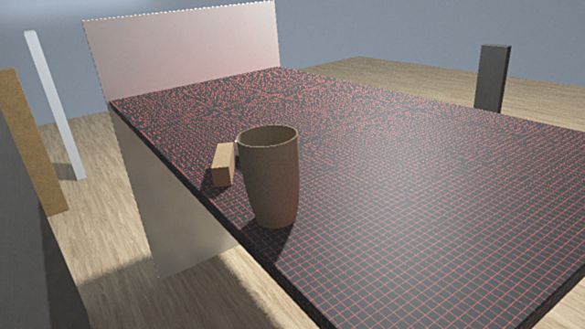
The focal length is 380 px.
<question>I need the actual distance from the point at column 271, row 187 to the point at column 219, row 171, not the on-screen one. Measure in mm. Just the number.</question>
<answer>205</answer>
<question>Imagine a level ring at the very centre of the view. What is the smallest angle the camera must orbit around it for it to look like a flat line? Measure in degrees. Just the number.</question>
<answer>25</answer>
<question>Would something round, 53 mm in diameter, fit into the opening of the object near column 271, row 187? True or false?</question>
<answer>true</answer>
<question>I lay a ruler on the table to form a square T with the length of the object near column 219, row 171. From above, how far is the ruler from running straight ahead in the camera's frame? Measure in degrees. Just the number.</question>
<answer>85</answer>
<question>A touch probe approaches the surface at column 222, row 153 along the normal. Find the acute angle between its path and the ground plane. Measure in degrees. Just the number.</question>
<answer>90</answer>
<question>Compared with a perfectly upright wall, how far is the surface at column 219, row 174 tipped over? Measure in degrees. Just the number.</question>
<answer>0</answer>
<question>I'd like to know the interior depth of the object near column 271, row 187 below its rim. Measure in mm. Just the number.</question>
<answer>143</answer>
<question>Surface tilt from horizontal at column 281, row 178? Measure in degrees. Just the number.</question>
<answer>88</answer>
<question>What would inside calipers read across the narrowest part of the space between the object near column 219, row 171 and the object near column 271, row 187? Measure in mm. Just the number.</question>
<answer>111</answer>
